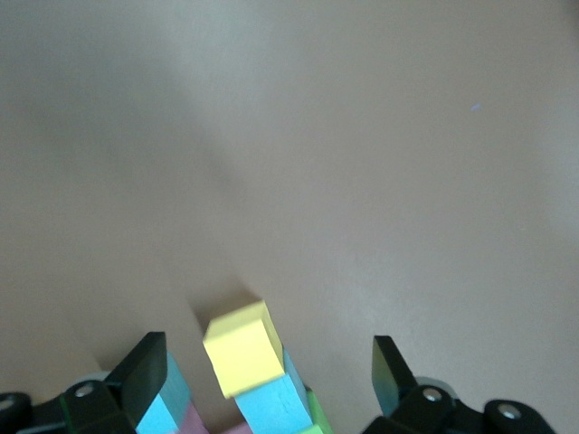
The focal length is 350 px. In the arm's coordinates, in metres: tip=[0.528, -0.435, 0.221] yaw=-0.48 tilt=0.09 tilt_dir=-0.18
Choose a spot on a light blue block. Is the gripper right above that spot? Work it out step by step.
Light blue block: pixel (274, 407)
Where the gripper would land: (265, 264)
Gap right in the picture ≈ 0.005 m
Gap up in the picture ≈ -0.131 m
Picture right, in the arm's axes = (cos(yaw), sin(yaw)) = (cos(-0.48), sin(-0.48)) = (0.887, -0.462)
Picture up, in the arm's axes = (-sin(yaw), cos(yaw)) = (0.462, 0.887)
Move = gap right * picture right + gap up * picture up = 0.005 * (0.887, -0.462) + (-0.131) * (0.462, 0.887) = (-0.056, -0.119) m
New position = tip + move = (0.528, -0.435) + (-0.056, -0.119) = (0.472, -0.554) m
Distance to move = sqrt((-0.056)^2 + (-0.119)^2) = 0.132 m
Lined up (within 0.02 m)? 0.132 >= 0.02, so no
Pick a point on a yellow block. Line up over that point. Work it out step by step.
Yellow block: pixel (242, 343)
Where the gripper would land: (265, 264)
Gap right in the picture ≈ -0.024 m
Gap up in the picture ≈ -0.062 m
Picture right, in the arm's axes = (cos(yaw), sin(yaw)) = (cos(-0.48), sin(-0.48)) = (0.887, -0.462)
Picture up, in the arm's axes = (-sin(yaw), cos(yaw)) = (0.462, 0.887)
Move = gap right * picture right + gap up * picture up = -0.024 * (0.887, -0.462) + (-0.062) * (0.462, 0.887) = (-0.050, -0.044) m
New position = tip + move = (0.528, -0.435) + (-0.050, -0.044) = (0.478, -0.479) m
Distance to move = sqrt((-0.050)^2 + (-0.044)^2) = 0.067 m
Lined up before moving (within 0.02 m)? 0.067 >= 0.02, so no
